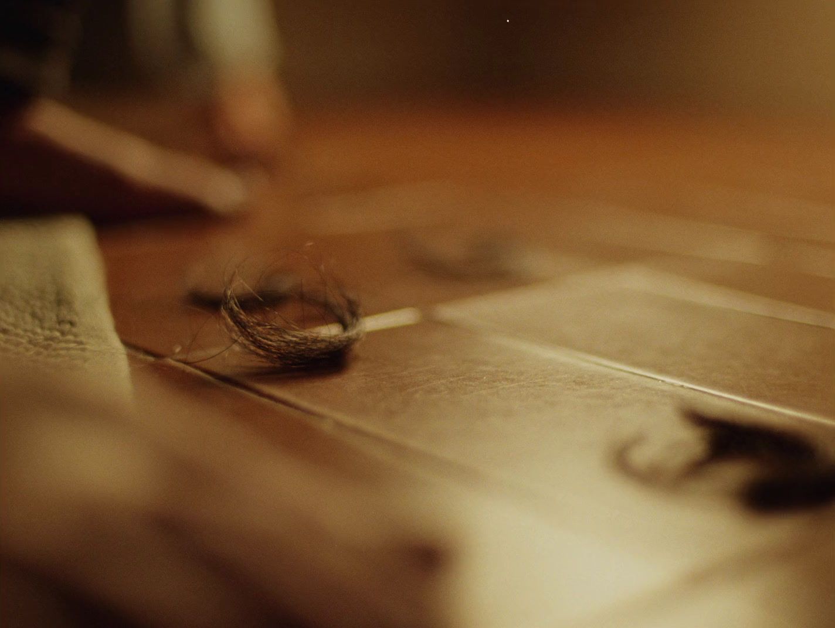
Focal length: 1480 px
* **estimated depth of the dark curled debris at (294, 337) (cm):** 43.7
